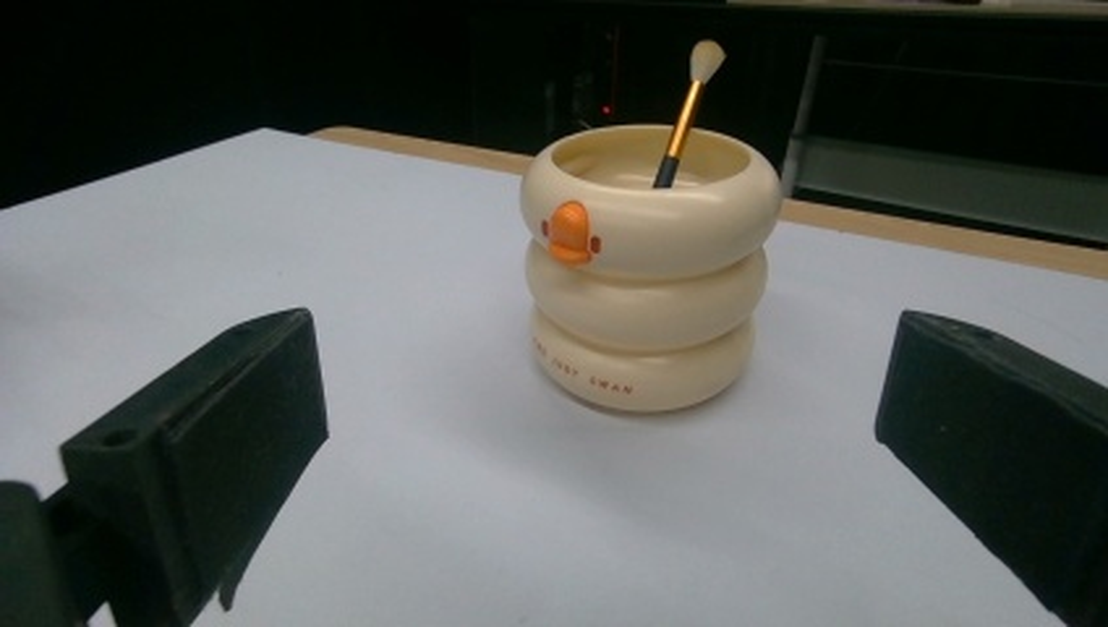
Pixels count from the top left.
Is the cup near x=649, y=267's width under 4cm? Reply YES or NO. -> NO
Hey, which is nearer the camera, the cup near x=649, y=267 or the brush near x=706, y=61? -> The cup
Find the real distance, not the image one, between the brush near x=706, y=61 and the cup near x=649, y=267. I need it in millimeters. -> 108mm
